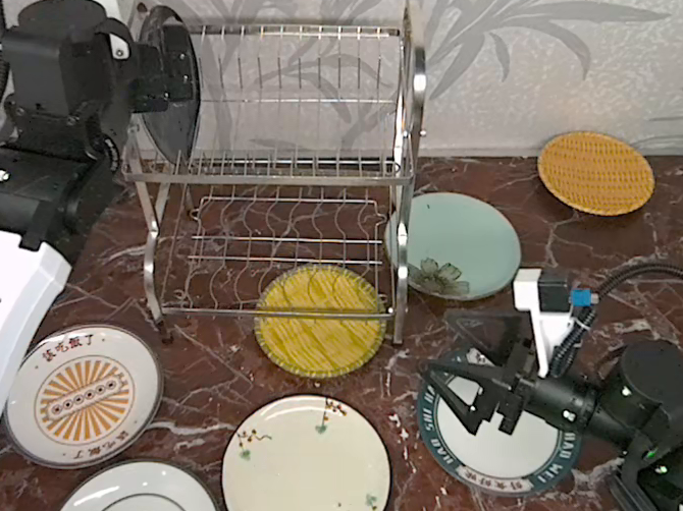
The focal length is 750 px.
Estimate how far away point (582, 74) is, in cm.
118.3
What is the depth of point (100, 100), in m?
0.520
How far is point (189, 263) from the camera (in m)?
1.102
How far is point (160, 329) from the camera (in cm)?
100.8
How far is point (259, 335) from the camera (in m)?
1.006
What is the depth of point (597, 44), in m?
1.137
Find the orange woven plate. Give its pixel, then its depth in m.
(585, 170), 1.231 m
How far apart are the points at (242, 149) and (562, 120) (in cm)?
54.2
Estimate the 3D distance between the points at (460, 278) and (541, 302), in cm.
42.3
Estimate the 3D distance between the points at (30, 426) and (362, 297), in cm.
46.3
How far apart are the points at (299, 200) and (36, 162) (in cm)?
64.2
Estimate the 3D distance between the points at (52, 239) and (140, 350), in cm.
55.2
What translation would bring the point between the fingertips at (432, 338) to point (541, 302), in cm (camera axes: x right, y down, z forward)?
8.5, -4.3, -7.4
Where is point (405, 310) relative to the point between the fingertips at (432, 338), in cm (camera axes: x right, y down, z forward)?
-0.1, -0.1, 22.4
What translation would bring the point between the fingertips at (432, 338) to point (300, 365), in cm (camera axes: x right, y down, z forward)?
-13.6, 7.3, 24.4
